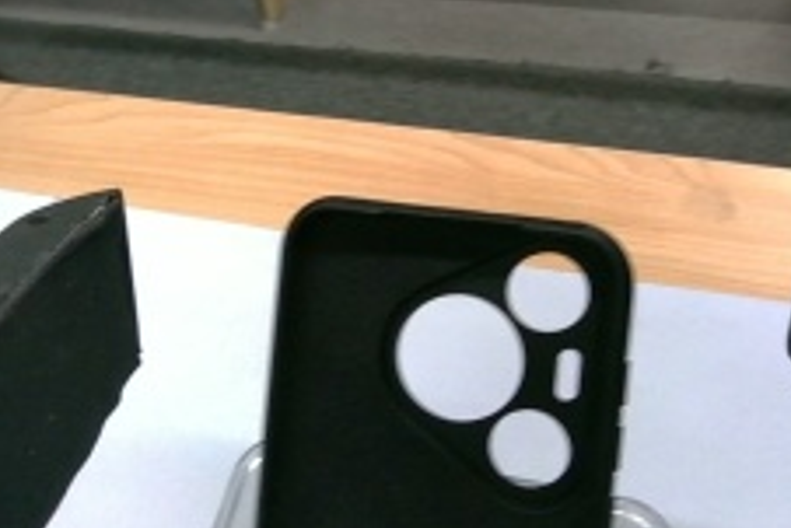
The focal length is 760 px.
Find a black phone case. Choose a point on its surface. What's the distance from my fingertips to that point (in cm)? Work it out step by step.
Where the fingertips would meet: at (456, 232), depth ≈ 11.2 cm
Black phone case: at (390, 508), depth ≈ 17.3 cm
Forward = object depth − fingertip depth = 17.3 − 11.2 = 6.1 cm
Right of the fingertips ≈ -1.0 cm
Down from the fingertips ≈ 6.8 cm
Total distance = √(forward² + right² + down²) = √(6.1² + (-1.0)² + 6.8²) = 9.2 cm
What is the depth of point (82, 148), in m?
0.403
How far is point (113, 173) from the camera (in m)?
0.390
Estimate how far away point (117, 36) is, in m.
1.568
